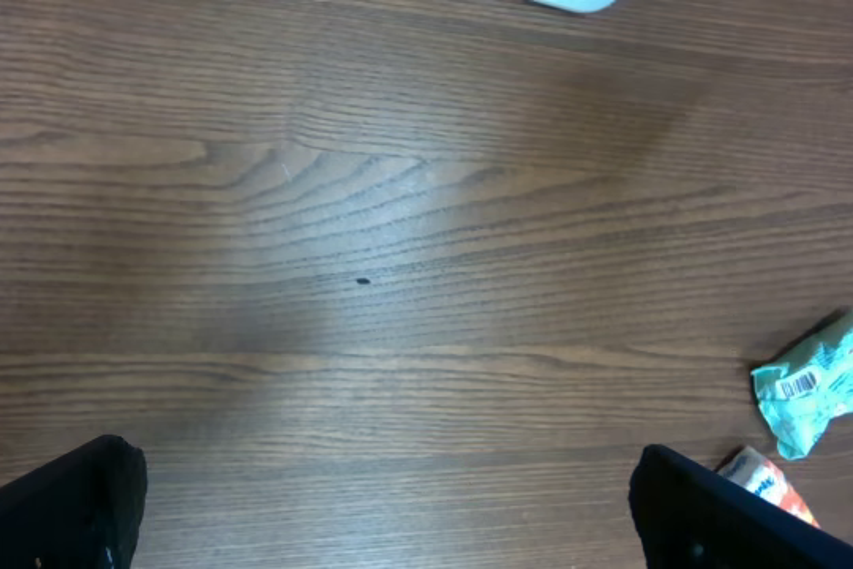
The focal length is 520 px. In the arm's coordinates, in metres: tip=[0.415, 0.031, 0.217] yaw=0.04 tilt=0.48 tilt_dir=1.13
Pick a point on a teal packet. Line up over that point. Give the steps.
Teal packet: at (822, 384)
Going straight down, the gripper lands at: (297, 328)
Offset right in the image ≈ 0.379 m
Offset up in the image ≈ -0.045 m
Image right, in the arm's axes = (cos(yaw), sin(yaw)) = (cos(0.04), sin(0.04)) = (0.999, 0.040)
Image up, in the arm's axes = (-sin(yaw), cos(yaw)) = (-0.040, 0.999)
Move = offset right × image right + offset up × image up = 0.379 × (0.999, 0.040) + (-0.045) × (-0.040, 0.999) = (0.380, -0.030) m
Target = tip + move = (0.415, 0.031) + (0.380, -0.030) = (0.795, 0.001) m
Length of the move = √(0.380² + (-0.030)²) = 0.381 m
Lined up before moving (within 0.02 m)? 0.381 ≥ 0.02, so no
